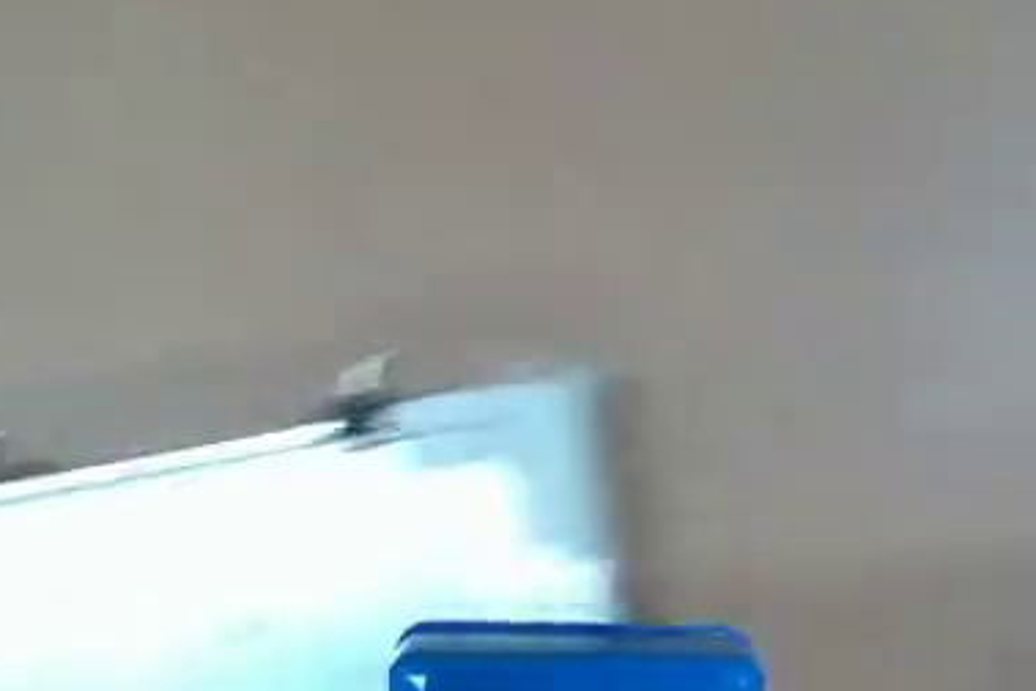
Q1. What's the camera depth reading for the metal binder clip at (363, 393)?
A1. about 28.5 cm

